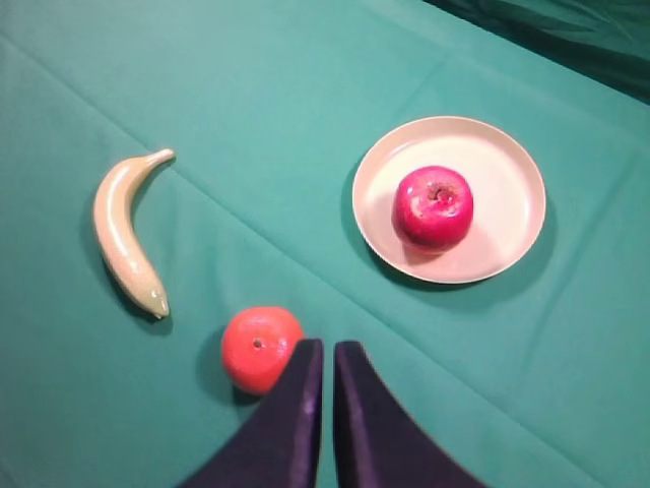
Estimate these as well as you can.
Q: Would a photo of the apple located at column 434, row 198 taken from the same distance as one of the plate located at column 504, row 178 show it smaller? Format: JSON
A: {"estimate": "yes"}
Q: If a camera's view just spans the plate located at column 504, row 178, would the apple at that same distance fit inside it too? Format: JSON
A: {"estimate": "yes"}
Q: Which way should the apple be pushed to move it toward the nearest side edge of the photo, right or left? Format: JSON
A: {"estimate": "right"}
